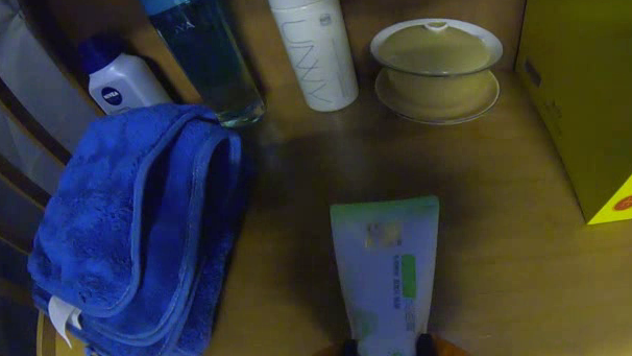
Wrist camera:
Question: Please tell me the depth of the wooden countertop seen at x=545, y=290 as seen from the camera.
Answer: 14.5 centimetres.

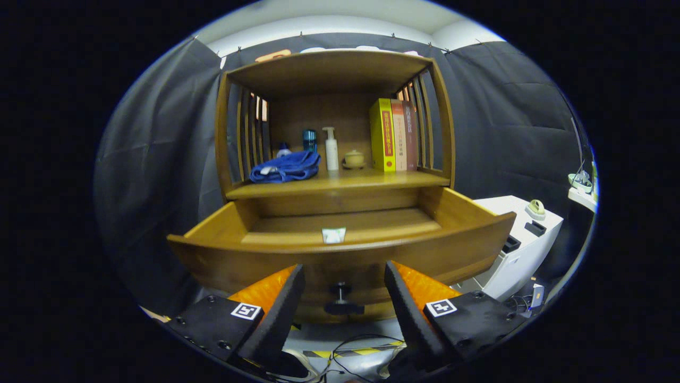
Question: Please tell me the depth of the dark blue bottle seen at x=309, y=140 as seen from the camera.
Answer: 61.0 centimetres.

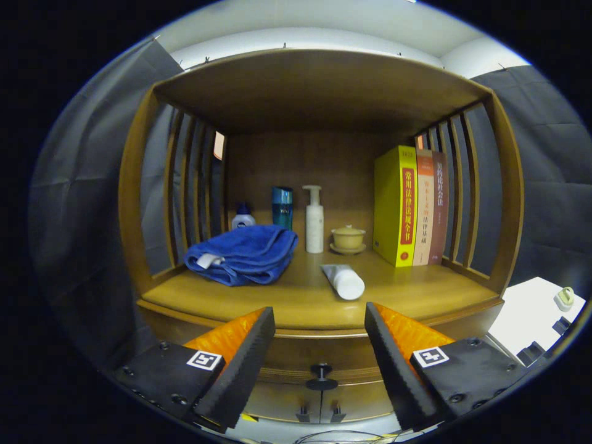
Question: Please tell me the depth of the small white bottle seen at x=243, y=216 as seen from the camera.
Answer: 51.4 centimetres.

